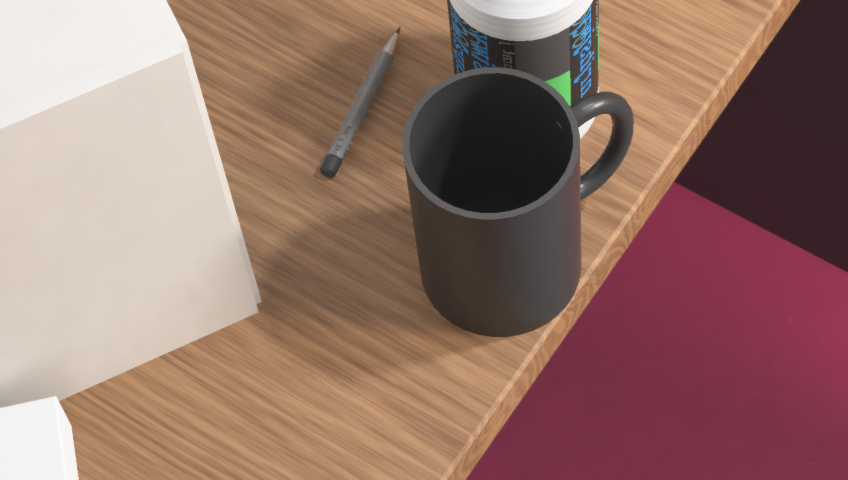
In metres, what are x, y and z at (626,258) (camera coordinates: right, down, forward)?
(0.182, 0.017, 1.999)

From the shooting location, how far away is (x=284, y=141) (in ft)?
3.569

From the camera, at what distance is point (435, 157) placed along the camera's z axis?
3.295 ft

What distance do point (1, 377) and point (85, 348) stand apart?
0.130 ft

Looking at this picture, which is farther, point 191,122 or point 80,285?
point 80,285

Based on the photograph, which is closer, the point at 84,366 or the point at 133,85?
the point at 133,85

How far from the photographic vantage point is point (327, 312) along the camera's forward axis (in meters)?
1.041

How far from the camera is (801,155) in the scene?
1865mm

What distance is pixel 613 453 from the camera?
1.909 meters

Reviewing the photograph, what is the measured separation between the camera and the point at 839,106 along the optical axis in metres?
1.772

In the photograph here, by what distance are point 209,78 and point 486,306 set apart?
20.5 centimetres

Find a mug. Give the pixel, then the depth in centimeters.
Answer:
(497,168), 103.7 centimeters

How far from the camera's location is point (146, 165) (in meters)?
0.903

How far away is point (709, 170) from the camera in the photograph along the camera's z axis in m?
1.978

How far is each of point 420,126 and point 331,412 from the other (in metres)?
0.143

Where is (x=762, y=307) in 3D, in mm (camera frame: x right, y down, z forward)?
(300, 60, 1967)

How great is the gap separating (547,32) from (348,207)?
146 millimetres

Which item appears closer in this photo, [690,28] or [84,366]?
[84,366]
